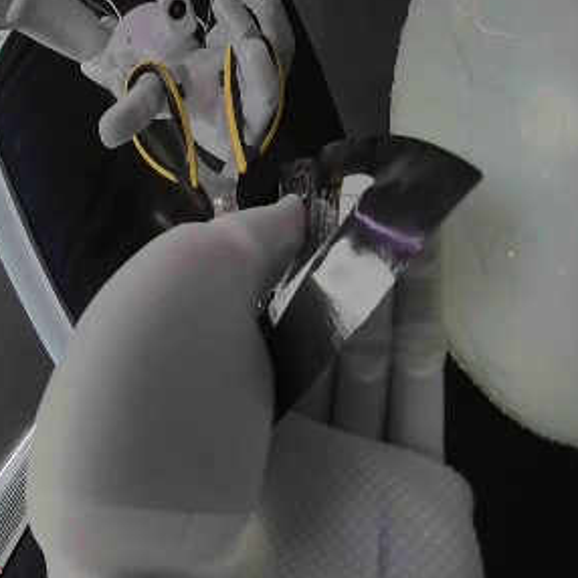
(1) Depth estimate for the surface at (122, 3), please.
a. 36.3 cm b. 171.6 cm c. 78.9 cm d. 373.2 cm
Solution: c
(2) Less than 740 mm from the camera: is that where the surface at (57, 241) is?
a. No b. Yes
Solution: a
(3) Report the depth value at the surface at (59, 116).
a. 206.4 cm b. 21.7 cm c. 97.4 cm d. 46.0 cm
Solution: c
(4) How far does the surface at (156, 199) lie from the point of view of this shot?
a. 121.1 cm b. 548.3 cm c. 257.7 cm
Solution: a
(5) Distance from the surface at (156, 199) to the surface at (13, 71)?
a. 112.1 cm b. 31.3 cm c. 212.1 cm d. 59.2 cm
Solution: a
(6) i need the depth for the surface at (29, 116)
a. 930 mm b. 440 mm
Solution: a
